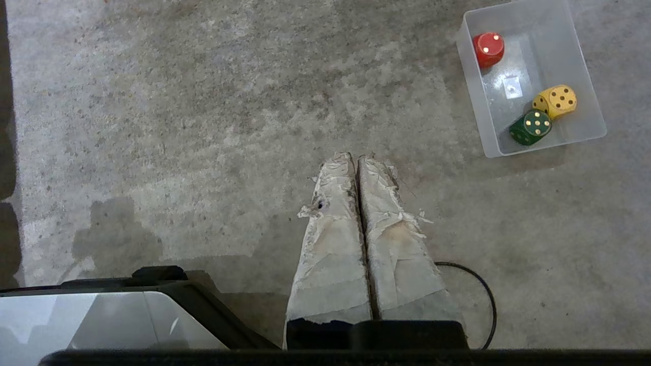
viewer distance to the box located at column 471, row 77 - 62 cm
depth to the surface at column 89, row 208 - 67 cm
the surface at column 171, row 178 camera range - 66 cm
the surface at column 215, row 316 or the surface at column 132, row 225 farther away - The surface at column 132, row 225
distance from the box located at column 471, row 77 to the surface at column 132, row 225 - 72 cm
